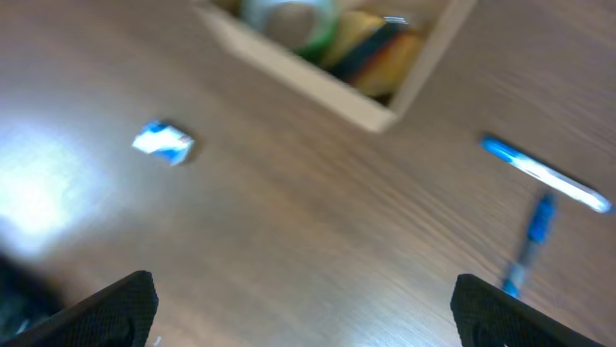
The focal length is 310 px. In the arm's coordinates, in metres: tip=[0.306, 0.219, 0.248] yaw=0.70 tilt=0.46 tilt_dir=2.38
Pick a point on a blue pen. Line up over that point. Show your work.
Blue pen: at (546, 206)
Where the gripper would land: (318, 210)
Error right in the picture ≈ 0.242 m
Error up in the picture ≈ 0.008 m
Picture right, in the arm's axes = (cos(yaw), sin(yaw)) = (cos(0.70), sin(0.70)) = (0.765, 0.644)
Picture up, in the arm's axes = (-sin(yaw), cos(yaw)) = (-0.644, 0.765)
Move = error right * picture right + error up * picture up = 0.242 * (0.765, 0.644) + 0.008 * (-0.644, 0.765) = (0.180, 0.162) m
Goal = tip + move = (0.306, 0.219) + (0.180, 0.162) = (0.486, 0.381) m
Length of the move = sqrt(0.180^2 + 0.162^2) = 0.242 m
Lined up before the move (within 0.02 m)? 0.242 >= 0.02, so no
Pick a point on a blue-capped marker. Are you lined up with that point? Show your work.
Blue-capped marker: at (493, 145)
Where the gripper would land: (318, 210)
Error right in the picture ≈ 0.185 m
Error up in the picture ≈ 0.073 m
Picture right, in the arm's axes = (cos(yaw), sin(yaw)) = (cos(0.70), sin(0.70)) = (0.765, 0.644)
Picture up, in the arm's axes = (-sin(yaw), cos(yaw)) = (-0.644, 0.765)
Move = error right * picture right + error up * picture up = 0.185 * (0.765, 0.644) + 0.073 * (-0.644, 0.765) = (0.095, 0.175) m
Goal = tip + move = (0.306, 0.219) + (0.095, 0.175) = (0.401, 0.394) m
Length of the move = sqrt(0.095^2 + 0.175^2) = 0.199 m
Lined up (within 0.02 m)? 0.199 >= 0.02, so no
